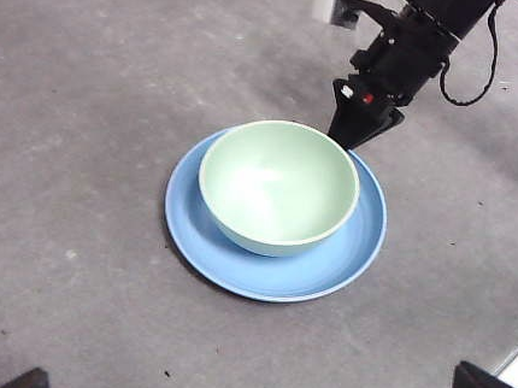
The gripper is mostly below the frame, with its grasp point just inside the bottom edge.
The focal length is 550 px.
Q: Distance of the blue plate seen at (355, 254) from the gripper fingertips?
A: Roughly 15.2 in
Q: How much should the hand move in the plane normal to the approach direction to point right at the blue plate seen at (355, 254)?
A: Right 3.6 in; down 4.3 in
